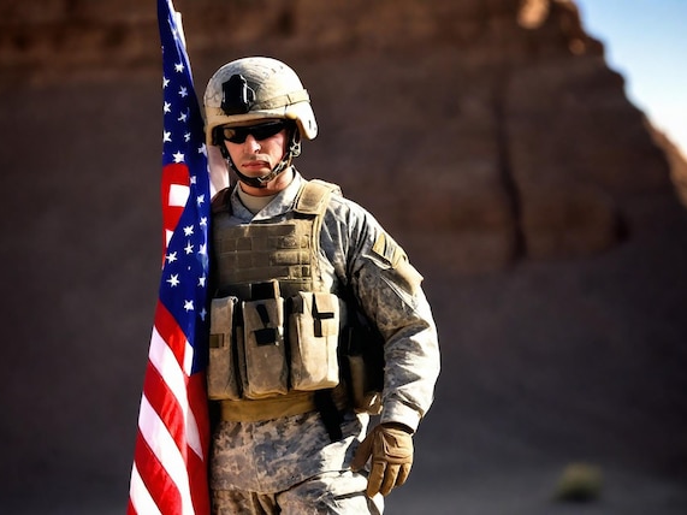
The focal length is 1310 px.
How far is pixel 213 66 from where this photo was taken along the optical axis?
20.6m

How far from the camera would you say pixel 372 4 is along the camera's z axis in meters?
20.4

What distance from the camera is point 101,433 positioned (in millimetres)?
17789

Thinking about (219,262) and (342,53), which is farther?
(342,53)

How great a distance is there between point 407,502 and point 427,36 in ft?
26.5

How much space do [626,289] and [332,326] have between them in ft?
49.9

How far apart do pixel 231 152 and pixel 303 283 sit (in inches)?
21.1

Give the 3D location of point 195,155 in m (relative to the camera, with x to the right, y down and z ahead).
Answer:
(-0.54, -0.37, 4.78)

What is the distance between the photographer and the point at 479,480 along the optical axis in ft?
53.4

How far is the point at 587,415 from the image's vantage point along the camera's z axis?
17.5 meters

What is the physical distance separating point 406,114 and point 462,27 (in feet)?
5.66

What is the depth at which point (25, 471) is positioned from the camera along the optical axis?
17.4m

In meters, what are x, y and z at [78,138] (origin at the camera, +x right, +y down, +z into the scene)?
(-4.21, -1.89, 20.90)

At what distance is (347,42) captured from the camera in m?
20.6

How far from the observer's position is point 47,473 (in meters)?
17.3

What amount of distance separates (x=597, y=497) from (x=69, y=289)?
8476 mm

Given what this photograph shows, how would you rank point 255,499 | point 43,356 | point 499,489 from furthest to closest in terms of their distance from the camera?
point 43,356 > point 499,489 > point 255,499

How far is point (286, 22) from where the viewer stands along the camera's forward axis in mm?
20705

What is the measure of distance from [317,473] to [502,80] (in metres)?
16.8

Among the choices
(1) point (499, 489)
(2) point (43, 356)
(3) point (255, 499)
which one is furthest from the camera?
(2) point (43, 356)

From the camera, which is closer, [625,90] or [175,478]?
[175,478]

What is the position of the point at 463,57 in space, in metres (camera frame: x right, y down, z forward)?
(1.88, -3.13, 20.53)

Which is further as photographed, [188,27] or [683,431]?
[188,27]
